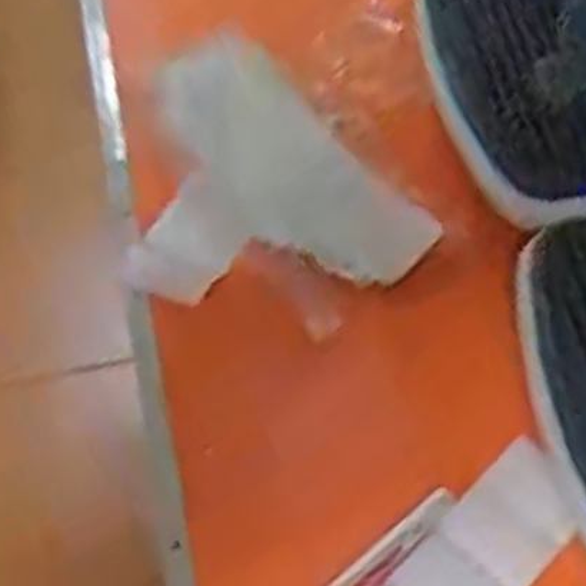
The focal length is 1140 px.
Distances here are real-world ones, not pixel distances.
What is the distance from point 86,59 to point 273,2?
16.2 cm

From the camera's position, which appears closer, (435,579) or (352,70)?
(435,579)

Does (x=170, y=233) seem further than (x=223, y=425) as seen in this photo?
Yes

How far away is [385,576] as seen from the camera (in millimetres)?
642

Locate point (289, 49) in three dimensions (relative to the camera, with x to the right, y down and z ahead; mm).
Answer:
(-3, -174, 816)

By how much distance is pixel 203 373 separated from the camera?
2.527ft

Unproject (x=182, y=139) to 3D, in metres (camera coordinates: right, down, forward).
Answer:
(-0.079, -0.110, 0.820)

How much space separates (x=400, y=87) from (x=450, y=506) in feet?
1.22

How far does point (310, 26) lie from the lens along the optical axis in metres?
0.83

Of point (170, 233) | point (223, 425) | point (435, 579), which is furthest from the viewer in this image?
point (170, 233)

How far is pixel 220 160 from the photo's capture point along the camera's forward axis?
841mm

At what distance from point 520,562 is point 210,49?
39.3cm

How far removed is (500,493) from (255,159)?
325mm

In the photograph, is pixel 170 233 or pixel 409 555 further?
pixel 170 233

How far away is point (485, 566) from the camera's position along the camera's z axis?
2.117ft

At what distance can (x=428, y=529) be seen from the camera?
651 millimetres

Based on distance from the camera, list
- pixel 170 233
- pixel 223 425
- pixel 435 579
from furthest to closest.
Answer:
1. pixel 170 233
2. pixel 223 425
3. pixel 435 579

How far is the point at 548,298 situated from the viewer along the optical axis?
2.220ft

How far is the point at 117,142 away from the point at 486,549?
14.47 inches

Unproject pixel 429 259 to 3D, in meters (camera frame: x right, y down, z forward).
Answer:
(0.093, -0.023, 0.776)

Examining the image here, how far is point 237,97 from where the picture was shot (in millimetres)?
817

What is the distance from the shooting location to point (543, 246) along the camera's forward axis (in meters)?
0.68

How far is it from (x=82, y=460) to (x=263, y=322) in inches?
6.32
